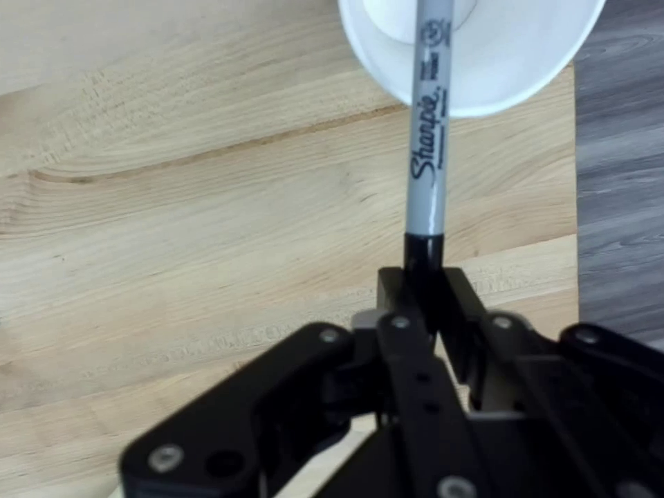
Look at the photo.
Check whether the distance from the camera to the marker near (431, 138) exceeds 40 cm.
nope
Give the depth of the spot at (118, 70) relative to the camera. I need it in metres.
0.273 m
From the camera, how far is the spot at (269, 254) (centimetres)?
32.9 cm
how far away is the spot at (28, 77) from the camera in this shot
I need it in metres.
0.273 m
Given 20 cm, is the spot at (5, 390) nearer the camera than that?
nope
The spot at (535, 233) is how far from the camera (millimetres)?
329 mm
